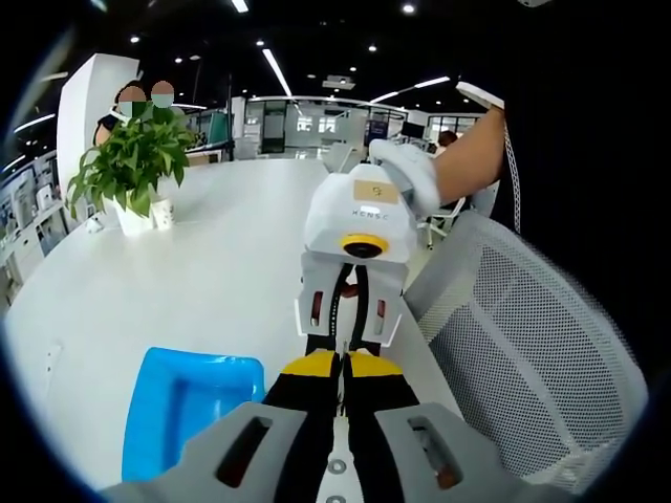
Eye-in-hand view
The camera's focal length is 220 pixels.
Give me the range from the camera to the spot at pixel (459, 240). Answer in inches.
About 10.4 inches.

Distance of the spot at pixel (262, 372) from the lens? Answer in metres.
About 0.150 metres.

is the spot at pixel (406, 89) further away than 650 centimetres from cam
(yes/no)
No.

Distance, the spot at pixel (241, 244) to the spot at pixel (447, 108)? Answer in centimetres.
About 617.4 centimetres.

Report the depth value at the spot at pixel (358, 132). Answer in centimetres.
About 497.1 centimetres.

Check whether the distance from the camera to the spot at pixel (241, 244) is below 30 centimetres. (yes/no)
No.

